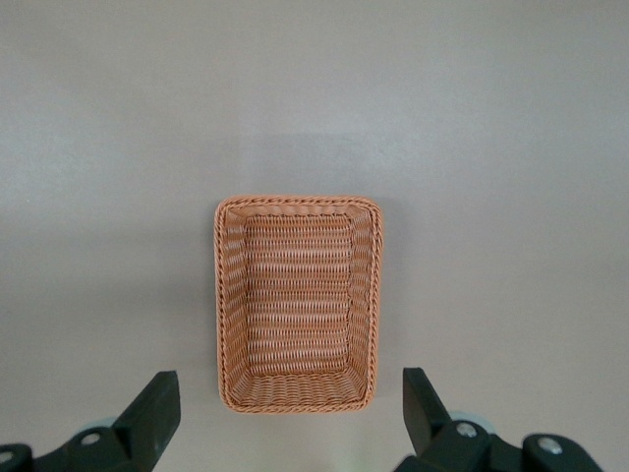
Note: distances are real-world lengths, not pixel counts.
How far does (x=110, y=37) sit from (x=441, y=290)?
25.27 inches

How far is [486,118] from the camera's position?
1.932ft

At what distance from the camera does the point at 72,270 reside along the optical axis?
0.601 m

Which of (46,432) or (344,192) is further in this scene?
(46,432)

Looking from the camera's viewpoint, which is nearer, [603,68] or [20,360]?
[603,68]

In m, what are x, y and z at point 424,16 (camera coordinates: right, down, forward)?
(0.160, -0.330, 0.563)

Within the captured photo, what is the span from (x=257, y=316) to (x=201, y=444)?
0.253 metres

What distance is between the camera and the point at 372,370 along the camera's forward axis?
594 millimetres

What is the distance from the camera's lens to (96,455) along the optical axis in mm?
96

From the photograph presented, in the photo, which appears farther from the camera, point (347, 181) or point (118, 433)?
point (347, 181)

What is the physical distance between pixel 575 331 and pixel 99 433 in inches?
29.45

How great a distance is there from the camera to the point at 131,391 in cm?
63.0

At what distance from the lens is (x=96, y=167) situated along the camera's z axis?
1.905 feet

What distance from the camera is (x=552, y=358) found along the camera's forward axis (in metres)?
0.653

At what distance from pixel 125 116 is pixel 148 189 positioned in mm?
113

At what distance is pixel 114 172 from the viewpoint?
1.912 feet

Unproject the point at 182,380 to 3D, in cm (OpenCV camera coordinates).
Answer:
(-22.5, 23.8, 63.3)

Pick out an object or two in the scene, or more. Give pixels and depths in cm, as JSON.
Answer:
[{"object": "basket", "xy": [295, 295], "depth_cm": 62.0}]
